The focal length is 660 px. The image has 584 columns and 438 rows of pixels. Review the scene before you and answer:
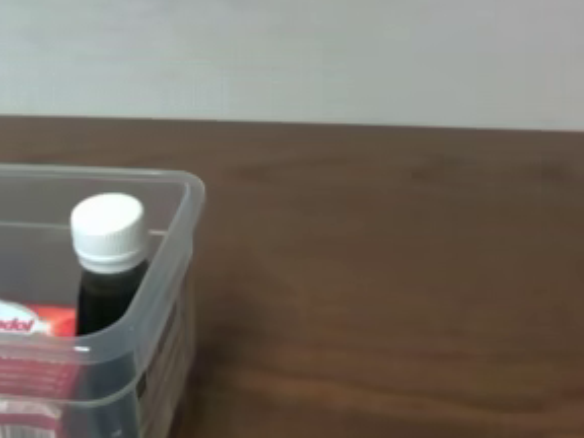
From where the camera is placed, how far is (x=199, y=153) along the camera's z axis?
0.561 m

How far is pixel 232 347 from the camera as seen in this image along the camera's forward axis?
35.4 centimetres

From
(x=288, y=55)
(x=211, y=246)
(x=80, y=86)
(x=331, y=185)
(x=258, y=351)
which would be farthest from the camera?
(x=80, y=86)

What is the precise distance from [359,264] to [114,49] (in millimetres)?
330

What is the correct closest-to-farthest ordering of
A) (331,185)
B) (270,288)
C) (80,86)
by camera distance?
(270,288) → (331,185) → (80,86)

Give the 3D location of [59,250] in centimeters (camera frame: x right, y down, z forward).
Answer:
(-12.4, 1.6, 33.8)

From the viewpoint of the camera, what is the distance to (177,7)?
0.571 m

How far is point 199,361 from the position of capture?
344 millimetres

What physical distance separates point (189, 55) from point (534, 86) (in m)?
0.290

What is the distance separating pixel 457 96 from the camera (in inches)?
22.68

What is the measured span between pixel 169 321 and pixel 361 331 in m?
0.126

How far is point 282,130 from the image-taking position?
598mm

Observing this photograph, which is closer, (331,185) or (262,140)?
(331,185)

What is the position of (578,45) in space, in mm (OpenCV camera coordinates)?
(217, -132, 542)

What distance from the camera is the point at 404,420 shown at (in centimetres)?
31.1

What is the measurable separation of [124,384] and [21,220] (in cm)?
14.0

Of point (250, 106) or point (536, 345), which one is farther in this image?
point (250, 106)

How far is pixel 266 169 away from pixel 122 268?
290mm

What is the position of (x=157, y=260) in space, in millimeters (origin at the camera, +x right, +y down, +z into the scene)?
(-55, 17, 259)

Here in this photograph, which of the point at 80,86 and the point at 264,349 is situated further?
the point at 80,86

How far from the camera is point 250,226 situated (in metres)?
0.462

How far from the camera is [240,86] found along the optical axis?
0.600m

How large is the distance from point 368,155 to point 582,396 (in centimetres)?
27.6
